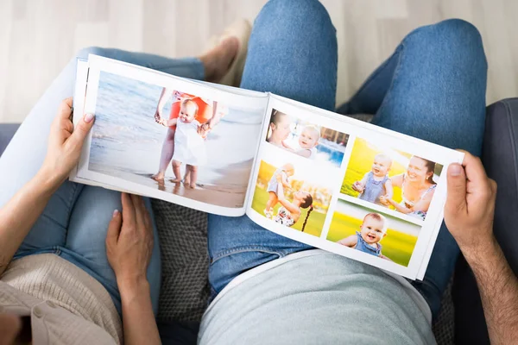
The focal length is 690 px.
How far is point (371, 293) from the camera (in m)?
0.819
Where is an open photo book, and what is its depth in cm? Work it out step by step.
Pixel: (266, 162)
Edges: (76, 107), (442, 214)
Size in the image = sqrt((442 - 76)^2 + (214 - 107)^2) = 381 px
Real size ≈ 46.0 cm
Distance = focal length * real size / size in the image = 690 * 46.0 / 381 = 83.3 cm
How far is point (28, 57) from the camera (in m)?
1.178
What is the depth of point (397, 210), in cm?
83.3
